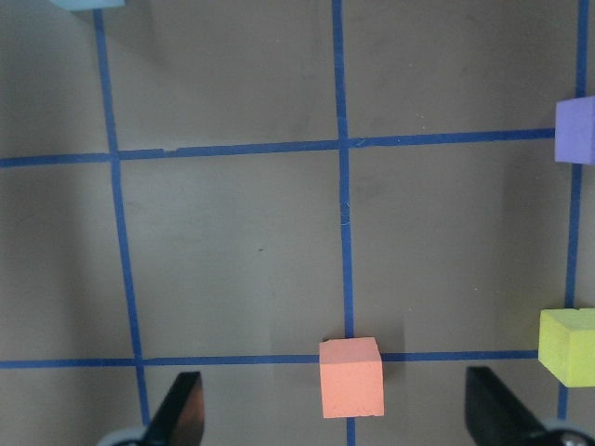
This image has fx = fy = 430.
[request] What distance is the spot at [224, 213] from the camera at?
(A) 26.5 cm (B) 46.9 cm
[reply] B
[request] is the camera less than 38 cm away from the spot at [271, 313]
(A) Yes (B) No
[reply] B
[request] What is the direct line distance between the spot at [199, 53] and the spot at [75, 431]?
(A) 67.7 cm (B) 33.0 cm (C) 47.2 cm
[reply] C
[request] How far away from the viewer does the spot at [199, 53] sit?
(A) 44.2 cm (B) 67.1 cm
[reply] A
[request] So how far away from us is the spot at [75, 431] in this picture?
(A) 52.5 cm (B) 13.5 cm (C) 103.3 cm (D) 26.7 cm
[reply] A
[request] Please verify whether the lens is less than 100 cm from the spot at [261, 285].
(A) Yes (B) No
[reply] A
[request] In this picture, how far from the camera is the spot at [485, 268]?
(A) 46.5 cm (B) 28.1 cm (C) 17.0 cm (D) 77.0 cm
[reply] A
